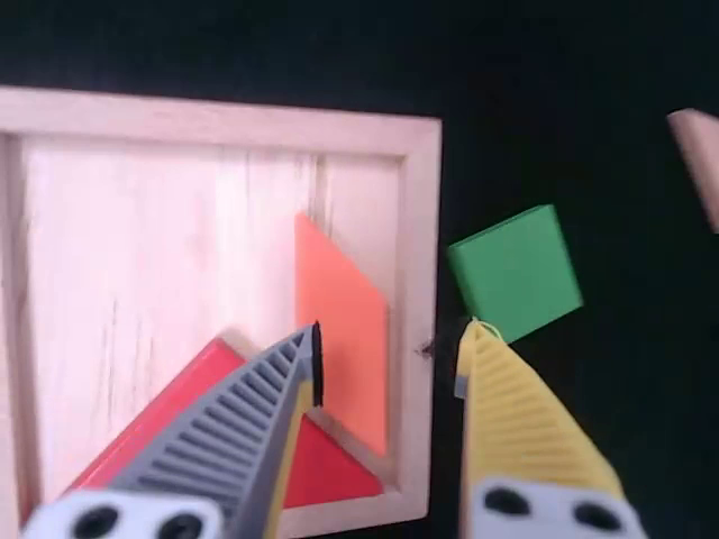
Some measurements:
Compared with the point at (620, 473), is the orange parallelogram at pixel (344, 325) closer to the camera? Yes or no?
yes

Checking: how far is the square wooden tray at pixel (226, 119) from my camera right now? (in cm) Roughly is fine. Digits only.
14

How far into the scene is the red triangle at pixel (337, 472), counting from the camera? (in cm) Roughly is fine. Digits only.
15

What depth does the camera see the point at (398, 263) at? (in cm) Roughly is fine. Digits only.
16

I want the depth gap: how far behind the point at (276, 411) is the point at (53, 428)? (in cm) Roughly is fine. Digits only.
4

Can you tell how far the point at (32, 308) is from the camera? (in cm) Roughly is fine. Digits only.
13

The point at (535, 229) or the point at (51, 96), which one's closer?
point at (51, 96)

